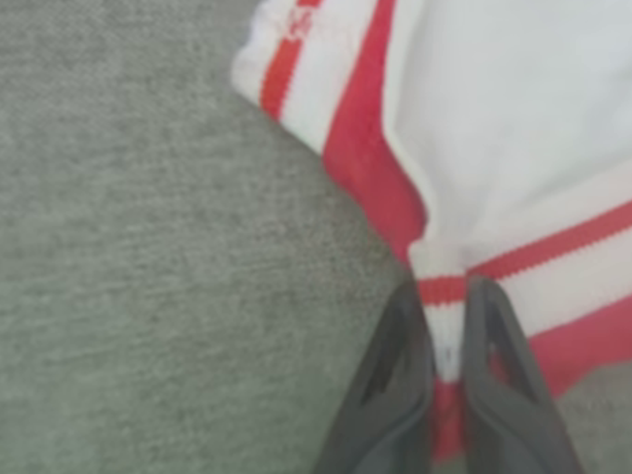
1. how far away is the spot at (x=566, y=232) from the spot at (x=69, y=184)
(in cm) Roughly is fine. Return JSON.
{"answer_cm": 7}
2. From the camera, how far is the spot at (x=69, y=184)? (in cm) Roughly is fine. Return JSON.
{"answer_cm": 10}
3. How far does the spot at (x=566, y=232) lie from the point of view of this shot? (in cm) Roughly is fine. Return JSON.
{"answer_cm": 10}
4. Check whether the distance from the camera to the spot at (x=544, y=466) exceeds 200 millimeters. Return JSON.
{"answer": false}
